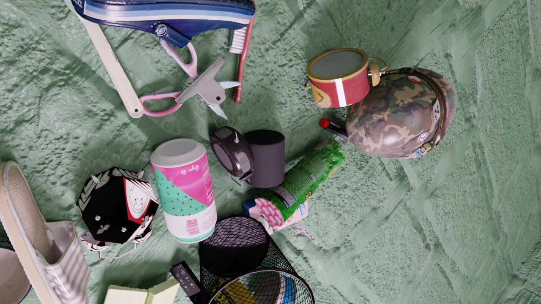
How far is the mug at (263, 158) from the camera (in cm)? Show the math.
Opposite edges: (264, 129), (264, 188)
True size parallel to the image plane ~ 11.3 cm
Size in the image = 188 - 129 = 59 px
Focal length ~ 390 px
Distance = focal length * true size / size in the image = 390 * 11.3 / 59 = 74.7 cm
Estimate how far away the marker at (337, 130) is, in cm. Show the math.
Opposite edges: (319, 123), (351, 141)
True size parallel to the image plane ~ 8.4 cm
Size in the image = sqrt((351 - 319)**2 + (141 - 123)**2) = 37 px
Distance = focal length * true size / size in the image = 390 * 8.4 / 37 = 88.5 cm
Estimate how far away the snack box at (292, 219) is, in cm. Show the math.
Opposite edges: (243, 214), (308, 215)
True size parallel to the image plane ~ 13.9 cm
Size in the image = sqrt((308 - 243)**2 + (215 - 214)**2) = 65 px
Distance = focal length * true size / size in the image = 390 * 13.9 / 65 = 83.4 cm
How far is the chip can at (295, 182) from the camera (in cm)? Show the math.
Opposite edges: (263, 217), (343, 148)
True size parallel to the image plane ~ 21.7 cm
Size in the image = sqrt((343 - 263)**2 + (217 - 148)**2) = 106 px
Distance = focal length * true size / size in the image = 390 * 21.7 / 106 = 79.8 cm
